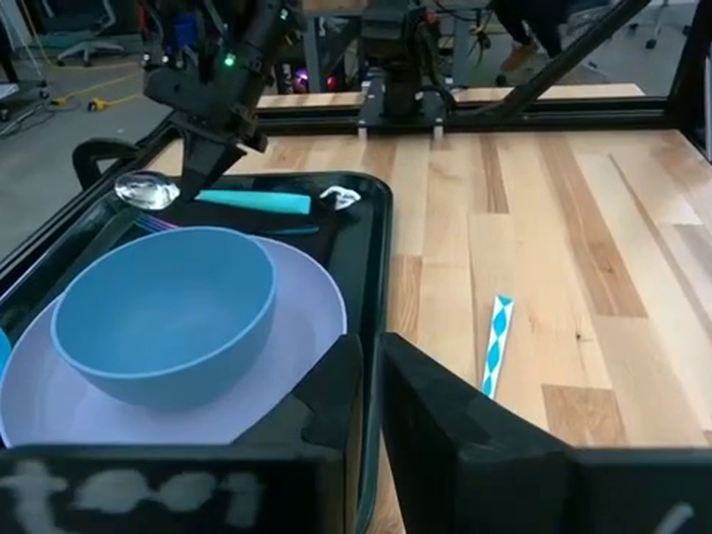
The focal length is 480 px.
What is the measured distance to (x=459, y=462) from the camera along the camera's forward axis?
2.33 inches

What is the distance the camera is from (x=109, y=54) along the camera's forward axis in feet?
15.721

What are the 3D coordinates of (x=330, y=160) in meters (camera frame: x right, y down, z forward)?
(-0.037, -0.144, 0.656)

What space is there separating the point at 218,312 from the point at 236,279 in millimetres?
34

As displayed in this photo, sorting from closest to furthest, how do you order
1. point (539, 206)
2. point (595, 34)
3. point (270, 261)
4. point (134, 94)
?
point (270, 261)
point (539, 206)
point (595, 34)
point (134, 94)

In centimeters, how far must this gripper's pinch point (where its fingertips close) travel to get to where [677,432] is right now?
29.0

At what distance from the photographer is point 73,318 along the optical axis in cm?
31.1

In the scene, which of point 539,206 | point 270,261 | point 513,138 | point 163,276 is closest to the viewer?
point 270,261

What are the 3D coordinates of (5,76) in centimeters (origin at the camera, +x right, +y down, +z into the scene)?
(-303.0, -164.8, 395.9)

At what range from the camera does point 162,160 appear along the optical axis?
69.2 centimetres

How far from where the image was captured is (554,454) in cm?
4.1

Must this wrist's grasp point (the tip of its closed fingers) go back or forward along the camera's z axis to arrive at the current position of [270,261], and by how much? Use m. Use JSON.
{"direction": "forward", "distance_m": 0.222}

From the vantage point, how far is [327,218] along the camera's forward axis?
20.13 inches

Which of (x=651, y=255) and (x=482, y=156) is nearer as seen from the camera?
(x=651, y=255)

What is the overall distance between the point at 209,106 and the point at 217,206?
0.562 feet

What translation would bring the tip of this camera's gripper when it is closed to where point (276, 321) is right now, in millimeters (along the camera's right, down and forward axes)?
(-69, 24, 278)

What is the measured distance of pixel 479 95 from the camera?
0.783 metres

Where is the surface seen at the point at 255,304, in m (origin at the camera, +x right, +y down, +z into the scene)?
(-0.076, 0.028, 0.358)

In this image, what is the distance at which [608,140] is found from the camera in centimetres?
64.9

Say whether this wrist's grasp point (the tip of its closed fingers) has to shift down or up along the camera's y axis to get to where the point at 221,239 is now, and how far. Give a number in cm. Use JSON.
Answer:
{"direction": "up", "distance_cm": 4.1}

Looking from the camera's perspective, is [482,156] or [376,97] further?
[376,97]

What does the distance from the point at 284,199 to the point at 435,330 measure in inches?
9.46

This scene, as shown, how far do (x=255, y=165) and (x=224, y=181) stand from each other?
0.084 meters

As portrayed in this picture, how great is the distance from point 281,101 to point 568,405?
0.694m

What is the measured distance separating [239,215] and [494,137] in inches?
14.68

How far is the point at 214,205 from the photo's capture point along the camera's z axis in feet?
1.850
